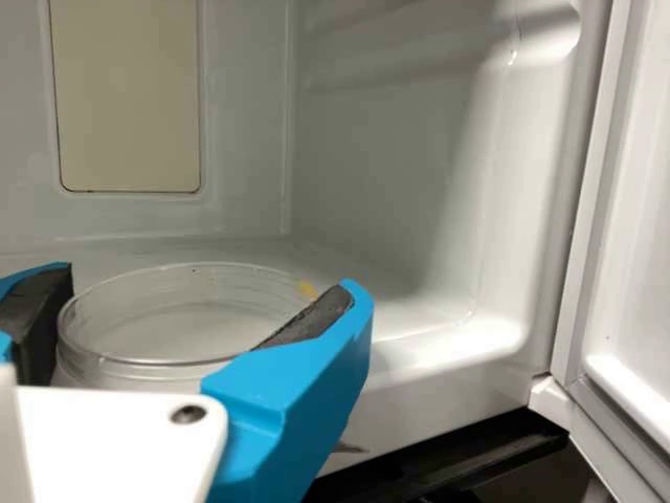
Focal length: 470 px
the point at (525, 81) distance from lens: 8.3 inches
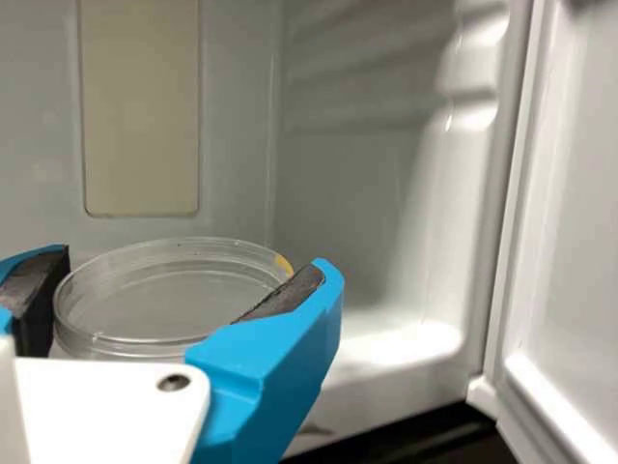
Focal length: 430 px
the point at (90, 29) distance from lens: 14.7 inches
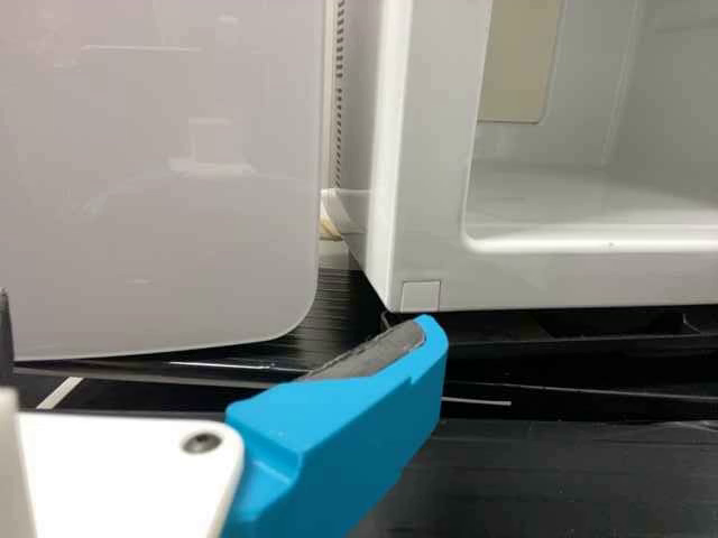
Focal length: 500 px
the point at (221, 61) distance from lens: 8.6 inches
